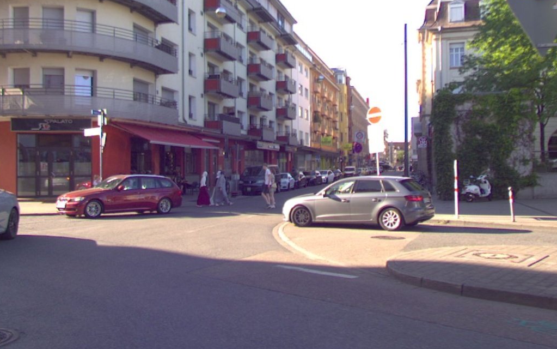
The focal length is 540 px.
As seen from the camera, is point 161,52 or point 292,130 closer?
point 161,52

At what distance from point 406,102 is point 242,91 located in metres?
16.1

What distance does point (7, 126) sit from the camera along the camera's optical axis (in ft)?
81.3

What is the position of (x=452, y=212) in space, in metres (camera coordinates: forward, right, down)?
(18.65, 5.86, 1.24)

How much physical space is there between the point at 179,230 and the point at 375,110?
8.19 m

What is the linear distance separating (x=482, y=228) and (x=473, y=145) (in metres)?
13.1

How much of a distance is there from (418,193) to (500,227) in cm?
266

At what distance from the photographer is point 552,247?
959 cm

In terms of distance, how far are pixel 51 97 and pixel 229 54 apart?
17.6 meters

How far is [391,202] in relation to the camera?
1400cm

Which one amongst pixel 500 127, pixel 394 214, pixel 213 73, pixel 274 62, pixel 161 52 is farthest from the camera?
pixel 274 62

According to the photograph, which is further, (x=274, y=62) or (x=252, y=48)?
(x=274, y=62)

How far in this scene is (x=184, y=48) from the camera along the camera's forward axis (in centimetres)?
3404

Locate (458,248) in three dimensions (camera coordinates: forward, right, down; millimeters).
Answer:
(9631, 3118, 1248)

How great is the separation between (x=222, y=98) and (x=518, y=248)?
107 feet

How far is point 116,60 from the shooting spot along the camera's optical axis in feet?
86.8

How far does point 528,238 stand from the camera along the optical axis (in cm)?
1227

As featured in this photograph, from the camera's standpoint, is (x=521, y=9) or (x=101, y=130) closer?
(x=521, y=9)

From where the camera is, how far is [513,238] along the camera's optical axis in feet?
39.5

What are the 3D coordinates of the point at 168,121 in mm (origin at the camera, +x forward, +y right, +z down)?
(28843, -5913, -2766)

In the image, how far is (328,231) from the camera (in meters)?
13.7

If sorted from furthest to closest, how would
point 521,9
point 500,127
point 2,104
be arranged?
point 500,127 → point 2,104 → point 521,9

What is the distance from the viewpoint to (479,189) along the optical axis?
2491 centimetres
